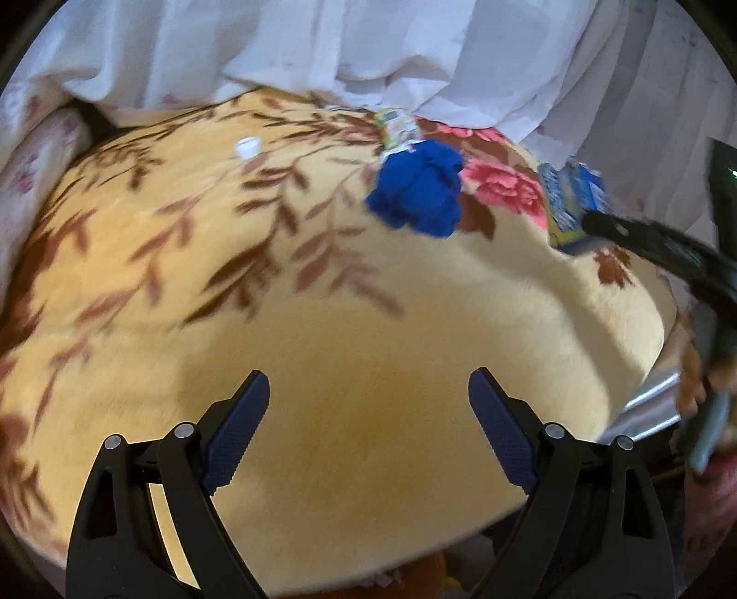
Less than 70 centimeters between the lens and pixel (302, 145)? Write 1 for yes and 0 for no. 1
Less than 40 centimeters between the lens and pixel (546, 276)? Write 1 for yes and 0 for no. 1
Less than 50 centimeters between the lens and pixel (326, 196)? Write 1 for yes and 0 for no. 1
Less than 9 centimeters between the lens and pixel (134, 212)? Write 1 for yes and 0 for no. 0
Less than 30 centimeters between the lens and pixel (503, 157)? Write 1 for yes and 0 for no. 0
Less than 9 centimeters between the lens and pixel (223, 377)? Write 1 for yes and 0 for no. 0
